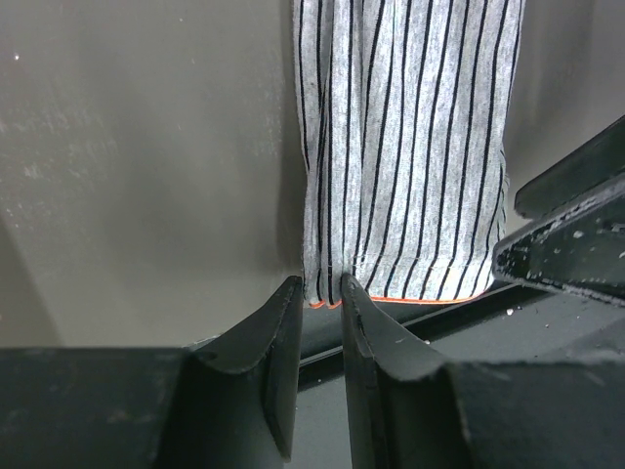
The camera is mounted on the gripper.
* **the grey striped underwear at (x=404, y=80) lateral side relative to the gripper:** right
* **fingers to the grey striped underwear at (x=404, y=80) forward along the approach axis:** 0.037 m
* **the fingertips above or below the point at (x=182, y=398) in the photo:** above
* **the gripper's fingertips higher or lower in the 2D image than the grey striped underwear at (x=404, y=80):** lower
